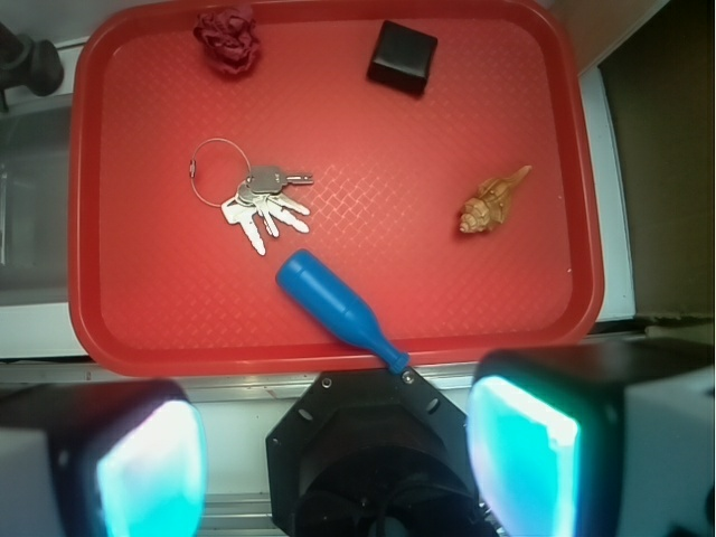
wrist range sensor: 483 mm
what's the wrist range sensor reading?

483 mm

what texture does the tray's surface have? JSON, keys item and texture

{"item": "tray", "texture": "fine embossed crosshatch pattern"}

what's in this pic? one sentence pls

A top-down view of a red tray holding a bunch of keys, a blue bottle-shaped object, a spiral seashell, a small black box and a crumpled dark red wad, with gripper parts along the bottom edge.

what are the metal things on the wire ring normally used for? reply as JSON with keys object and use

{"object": "keys", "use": "opening and closing locks"}

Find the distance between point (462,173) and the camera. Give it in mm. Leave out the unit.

300

